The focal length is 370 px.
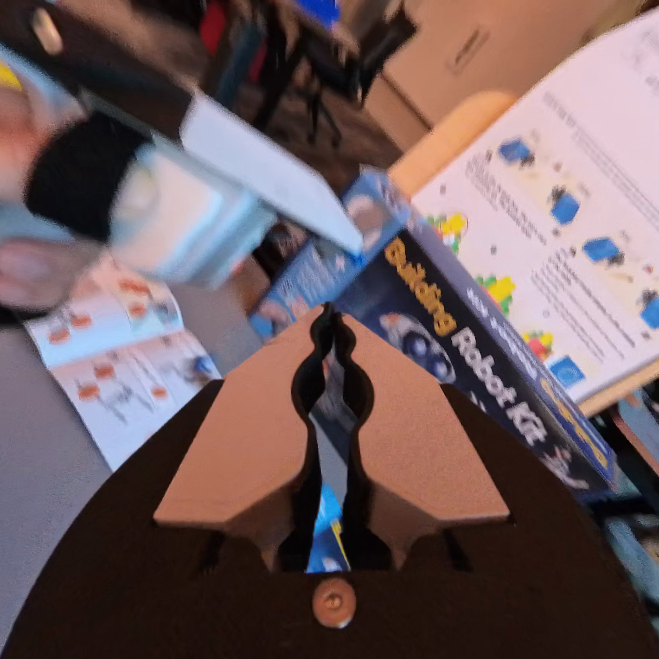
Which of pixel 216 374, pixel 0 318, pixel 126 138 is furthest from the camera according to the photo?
pixel 216 374

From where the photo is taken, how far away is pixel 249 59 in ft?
1.98

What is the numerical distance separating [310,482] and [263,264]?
493mm

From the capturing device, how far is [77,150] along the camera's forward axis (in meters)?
0.11

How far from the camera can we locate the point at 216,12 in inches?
104.15

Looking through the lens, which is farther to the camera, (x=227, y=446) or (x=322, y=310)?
(x=322, y=310)

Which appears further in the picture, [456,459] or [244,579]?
[456,459]

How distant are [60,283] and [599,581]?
184mm

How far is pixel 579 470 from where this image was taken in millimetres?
270

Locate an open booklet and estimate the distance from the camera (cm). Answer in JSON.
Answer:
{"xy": [121, 369], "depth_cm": 32.6}

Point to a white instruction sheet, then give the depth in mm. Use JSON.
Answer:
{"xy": [617, 210], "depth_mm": 357}

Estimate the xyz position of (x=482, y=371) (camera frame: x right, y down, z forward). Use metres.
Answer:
(0.124, 0.035, 0.297)

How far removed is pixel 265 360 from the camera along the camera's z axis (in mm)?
104

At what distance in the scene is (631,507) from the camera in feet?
6.13

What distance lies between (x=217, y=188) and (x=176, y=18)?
3.51 meters

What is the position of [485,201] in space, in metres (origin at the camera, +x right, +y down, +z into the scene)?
(0.166, -0.134, 0.396)

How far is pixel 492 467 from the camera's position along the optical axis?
7.1 cm

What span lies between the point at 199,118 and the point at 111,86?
0.02 m

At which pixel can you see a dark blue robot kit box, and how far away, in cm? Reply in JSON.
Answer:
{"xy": [473, 360], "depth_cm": 30.0}

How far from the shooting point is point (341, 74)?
2781 millimetres
